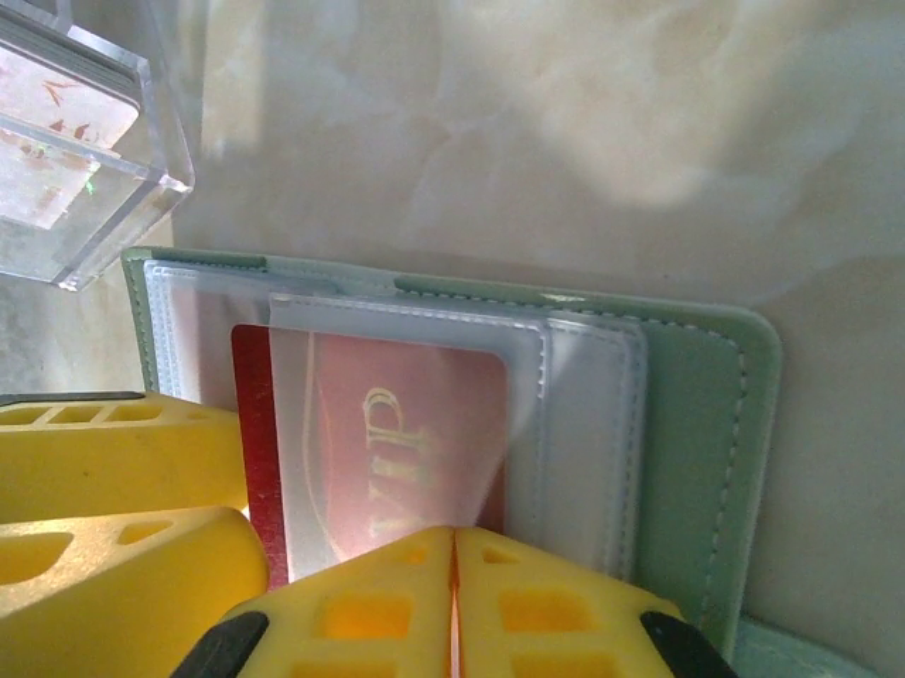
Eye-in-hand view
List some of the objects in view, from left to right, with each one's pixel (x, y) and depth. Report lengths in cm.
white card: [38, 182], 16.6 cm
clear plastic box: [94, 153], 15.1 cm
red VIP card: [354, 447], 10.0 cm
green card holder: [713, 383], 6.8 cm

